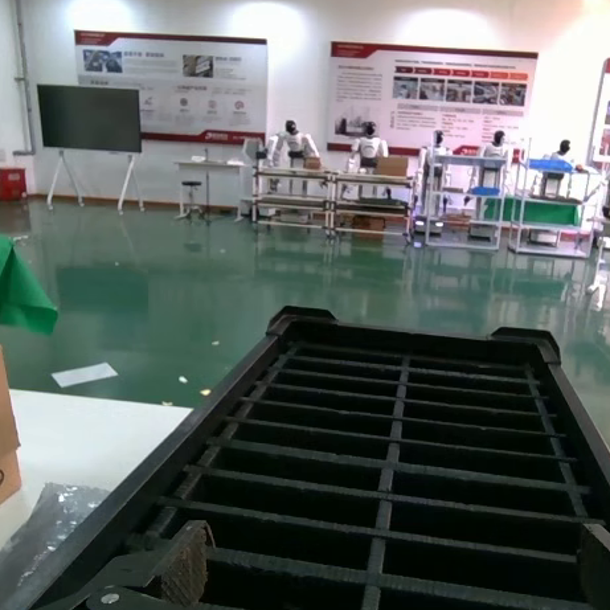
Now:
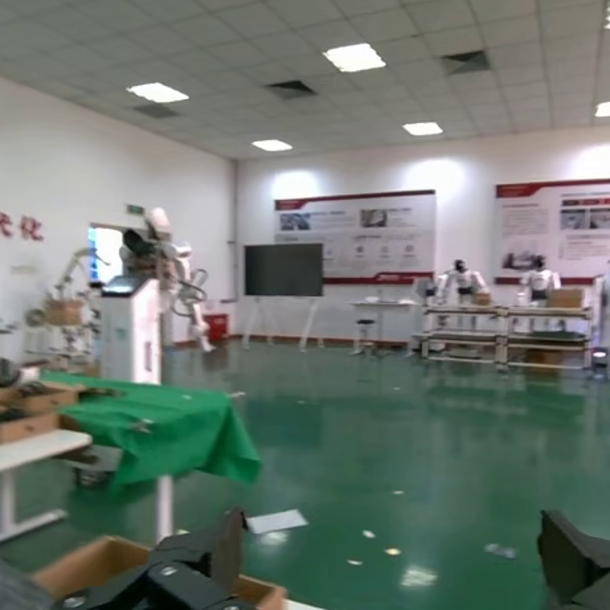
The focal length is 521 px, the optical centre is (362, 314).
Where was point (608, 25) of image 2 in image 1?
out of view
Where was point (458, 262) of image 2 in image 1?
[290, 123]
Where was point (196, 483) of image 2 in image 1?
out of view
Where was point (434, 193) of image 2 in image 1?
[266, 44]
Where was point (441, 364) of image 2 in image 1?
[271, 229]
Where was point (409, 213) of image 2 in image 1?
[238, 64]
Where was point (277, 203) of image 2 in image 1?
[77, 34]
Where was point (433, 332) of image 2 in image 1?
[262, 196]
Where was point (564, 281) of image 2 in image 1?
[392, 150]
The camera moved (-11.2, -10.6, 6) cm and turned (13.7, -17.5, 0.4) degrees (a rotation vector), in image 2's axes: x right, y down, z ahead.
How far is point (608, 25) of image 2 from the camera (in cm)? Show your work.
Same point in image 1: out of view, so can't triangulate
Estimated depth ≈ 437.0 cm
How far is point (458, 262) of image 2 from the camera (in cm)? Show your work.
Same point in image 1: (290, 123)
Lens distortion: small
Without the rotation = (290, 123) rotated by (-13.7, 17.5, -0.4) degrees = (450, 255)
Shift in x = 450 - 458 = -8 px, too small to triangulate
Estimated depth ≈ 687.1 cm
